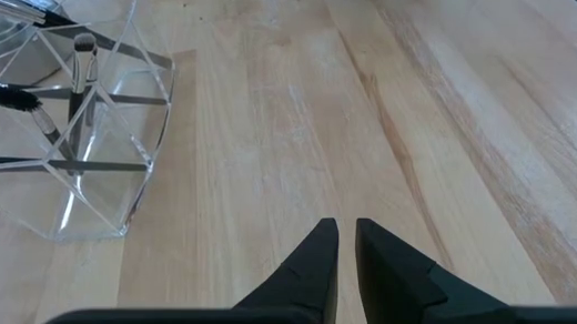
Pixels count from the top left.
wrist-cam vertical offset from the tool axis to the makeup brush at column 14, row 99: up: 3.4 cm
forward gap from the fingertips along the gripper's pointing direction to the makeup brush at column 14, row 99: 3.8 cm
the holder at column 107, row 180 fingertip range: 22.1 cm
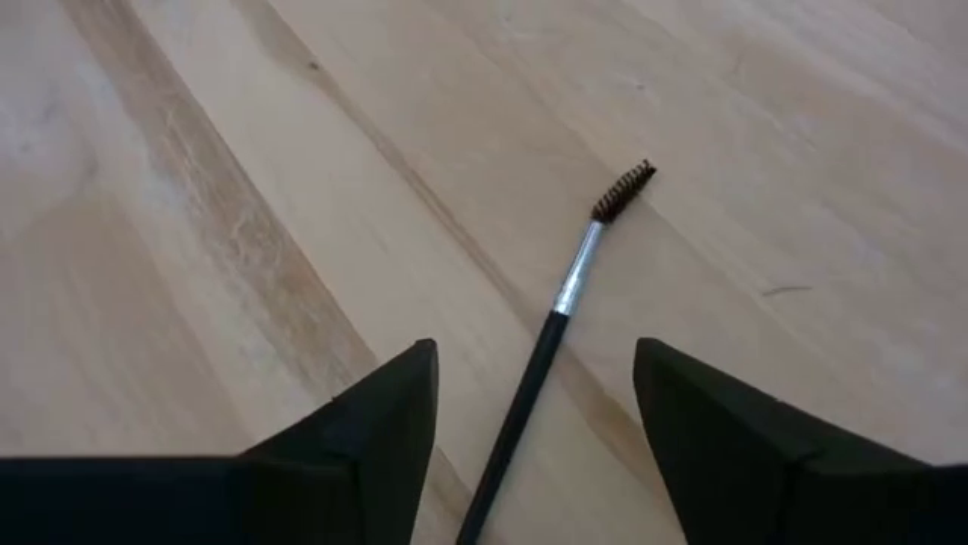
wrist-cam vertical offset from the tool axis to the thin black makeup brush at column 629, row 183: up: 3.0 cm
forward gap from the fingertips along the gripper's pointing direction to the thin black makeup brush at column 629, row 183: 5.2 cm
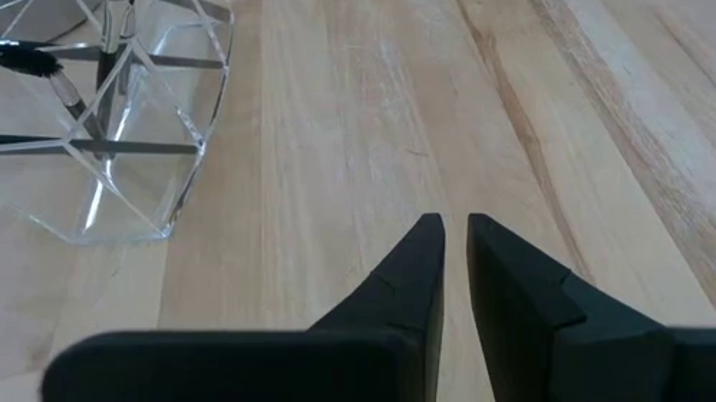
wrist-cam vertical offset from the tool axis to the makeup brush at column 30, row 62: up: 3.3 cm
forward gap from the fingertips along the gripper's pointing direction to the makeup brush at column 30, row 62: 3.8 cm
